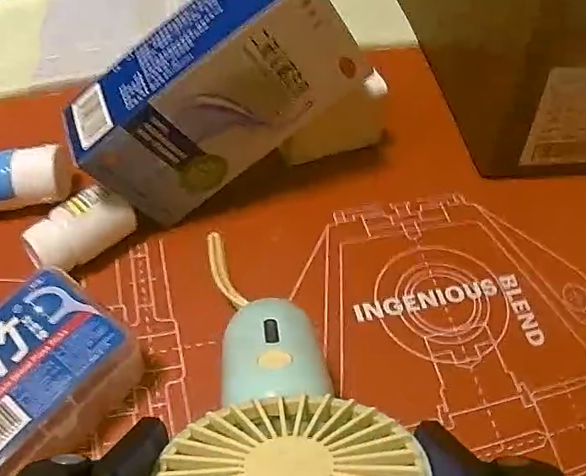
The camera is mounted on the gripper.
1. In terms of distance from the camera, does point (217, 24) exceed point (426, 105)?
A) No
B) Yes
A)
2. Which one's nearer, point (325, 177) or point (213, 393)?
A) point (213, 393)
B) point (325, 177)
A)
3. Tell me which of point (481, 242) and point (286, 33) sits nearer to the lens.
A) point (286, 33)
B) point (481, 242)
A)
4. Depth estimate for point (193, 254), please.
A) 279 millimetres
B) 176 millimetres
A)
